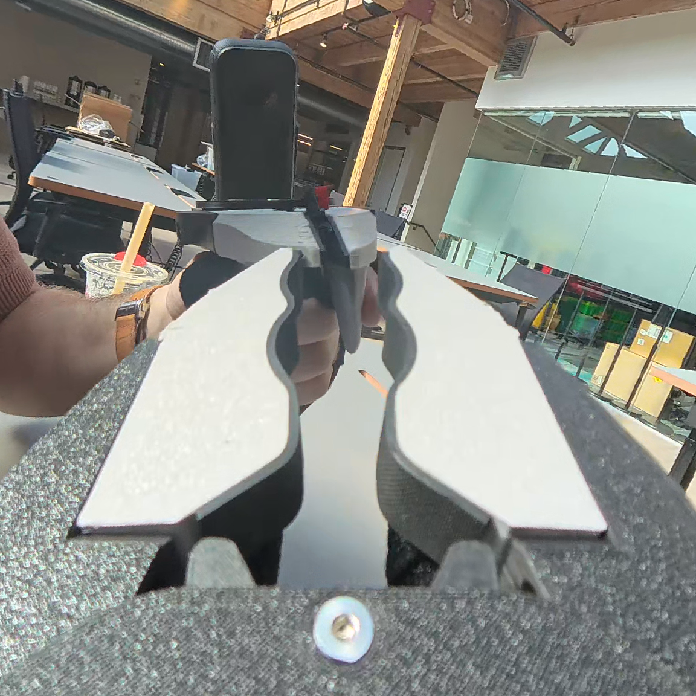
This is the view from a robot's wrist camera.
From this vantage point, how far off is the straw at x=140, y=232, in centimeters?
55.9 centimeters
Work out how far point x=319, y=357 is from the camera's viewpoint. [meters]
0.235 meters
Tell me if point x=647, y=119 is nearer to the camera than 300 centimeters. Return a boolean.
False
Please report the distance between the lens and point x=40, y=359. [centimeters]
34.6 centimeters
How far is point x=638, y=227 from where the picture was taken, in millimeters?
3939 millimeters
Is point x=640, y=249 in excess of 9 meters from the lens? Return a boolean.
False
